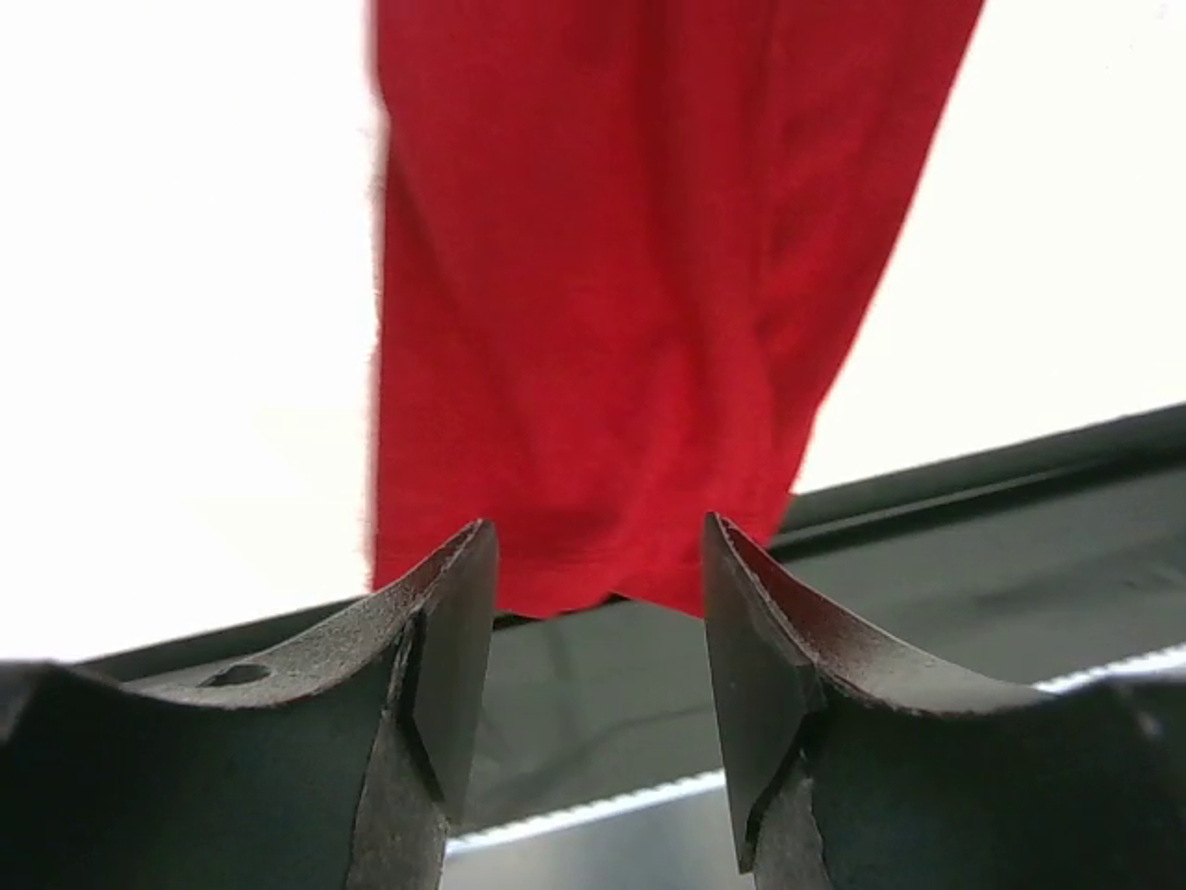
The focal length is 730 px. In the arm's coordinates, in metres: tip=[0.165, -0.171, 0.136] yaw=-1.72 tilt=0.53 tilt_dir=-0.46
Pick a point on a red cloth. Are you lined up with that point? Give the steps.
Red cloth: pixel (649, 195)
Spot straight below the gripper: (539, 381)
Offset right in the picture ~ 0.037 m
Offset up in the picture ~ 0.061 m
Picture right, in the arm's axes = (cos(yaw), sin(yaw)) = (cos(-1.72), sin(-1.72)) = (-0.149, -0.989)
Picture up, in the arm's axes = (-sin(yaw), cos(yaw)) = (0.989, -0.149)
Move = offset right * picture right + offset up * picture up = 0.037 * (-0.149, -0.989) + 0.061 * (0.989, -0.149) = (0.055, -0.046) m
Goal = tip + move = (0.165, -0.171) + (0.055, -0.046) = (0.220, -0.217) m
Distance to move = sqrt(0.055**2 + (-0.046)**2) = 0.072 m
Lined up (within 0.02 m)? 0.072 >= 0.02, so no
